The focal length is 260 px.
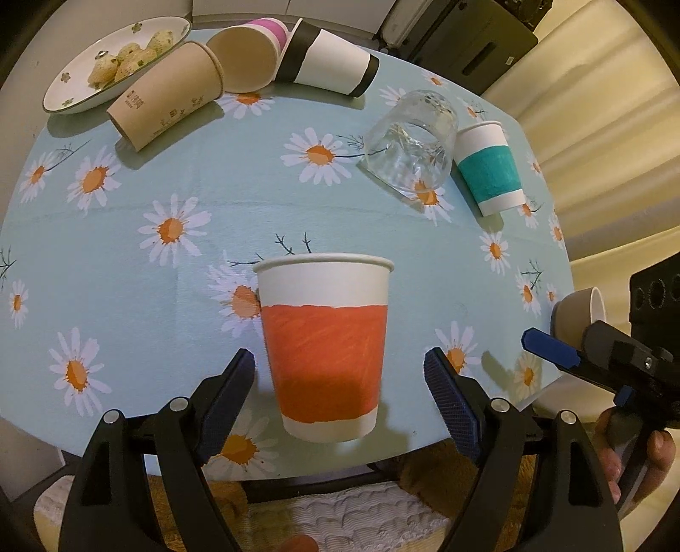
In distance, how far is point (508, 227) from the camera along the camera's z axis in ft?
0.898

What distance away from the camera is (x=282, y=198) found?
0.184 m

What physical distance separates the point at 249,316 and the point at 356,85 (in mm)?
230

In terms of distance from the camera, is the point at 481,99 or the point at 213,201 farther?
the point at 481,99

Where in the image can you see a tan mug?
(578, 312)

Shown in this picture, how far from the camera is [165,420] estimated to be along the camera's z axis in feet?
0.215

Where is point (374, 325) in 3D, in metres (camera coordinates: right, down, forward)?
(0.015, 0.019, 0.122)

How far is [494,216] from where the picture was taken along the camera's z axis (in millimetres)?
266

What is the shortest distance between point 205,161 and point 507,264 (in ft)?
1.040

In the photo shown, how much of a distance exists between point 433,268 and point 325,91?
0.213 m

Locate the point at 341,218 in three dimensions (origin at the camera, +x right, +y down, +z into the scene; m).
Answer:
(0.000, -0.051, 0.197)

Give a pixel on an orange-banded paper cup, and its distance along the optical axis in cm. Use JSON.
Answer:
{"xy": [325, 344], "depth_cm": 11.3}

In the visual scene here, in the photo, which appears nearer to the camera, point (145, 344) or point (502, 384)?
point (145, 344)

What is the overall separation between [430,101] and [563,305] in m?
0.305

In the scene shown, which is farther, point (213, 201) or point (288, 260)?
point (213, 201)

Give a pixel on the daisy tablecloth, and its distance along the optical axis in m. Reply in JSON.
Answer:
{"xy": [179, 178], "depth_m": 0.160}

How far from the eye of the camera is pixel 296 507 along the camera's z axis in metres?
0.338

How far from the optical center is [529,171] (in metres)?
0.343

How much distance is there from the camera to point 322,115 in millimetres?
214

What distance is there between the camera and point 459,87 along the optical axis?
0.330 meters

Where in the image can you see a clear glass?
(410, 149)
